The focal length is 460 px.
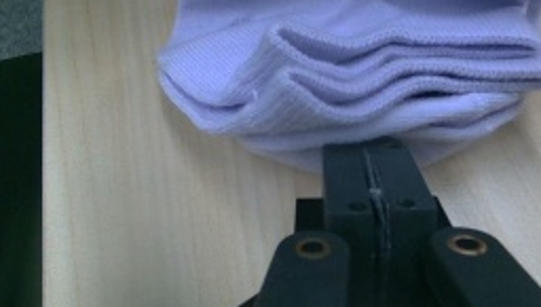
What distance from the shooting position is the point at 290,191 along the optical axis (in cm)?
12.0

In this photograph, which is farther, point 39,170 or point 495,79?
point 39,170

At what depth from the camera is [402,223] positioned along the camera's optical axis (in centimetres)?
6.4

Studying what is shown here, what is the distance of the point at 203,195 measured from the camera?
124 millimetres

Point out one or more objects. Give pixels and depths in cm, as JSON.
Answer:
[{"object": "sock", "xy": [370, 64], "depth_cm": 10.3}]

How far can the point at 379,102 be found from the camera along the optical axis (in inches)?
3.77

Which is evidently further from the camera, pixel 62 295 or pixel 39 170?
pixel 39 170

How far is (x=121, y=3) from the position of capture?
6.50 inches

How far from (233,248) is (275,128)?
0.04 meters

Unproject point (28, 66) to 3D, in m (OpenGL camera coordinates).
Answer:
(-0.127, 0.046, -0.256)

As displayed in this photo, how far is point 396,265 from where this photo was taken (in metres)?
0.07

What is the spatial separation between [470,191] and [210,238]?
2.61 inches

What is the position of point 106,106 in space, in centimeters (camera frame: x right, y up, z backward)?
(-4.9, 1.4, -14.5)

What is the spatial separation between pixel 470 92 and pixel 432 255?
0.05 m

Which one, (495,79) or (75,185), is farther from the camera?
(75,185)

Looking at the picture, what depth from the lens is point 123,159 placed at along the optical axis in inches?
5.30

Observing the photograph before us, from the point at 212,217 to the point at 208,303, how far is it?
0.071 feet

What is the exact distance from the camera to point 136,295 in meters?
0.12
